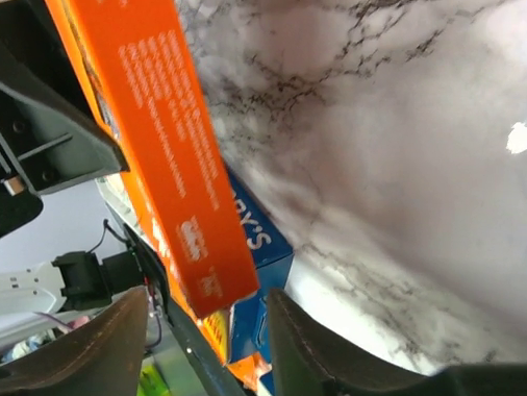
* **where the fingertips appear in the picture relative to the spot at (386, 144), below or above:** below
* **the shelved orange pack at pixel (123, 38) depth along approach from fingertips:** 0.03 metres
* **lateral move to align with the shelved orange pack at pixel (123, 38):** left by 0.02 metres
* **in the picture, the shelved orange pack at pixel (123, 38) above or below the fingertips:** above
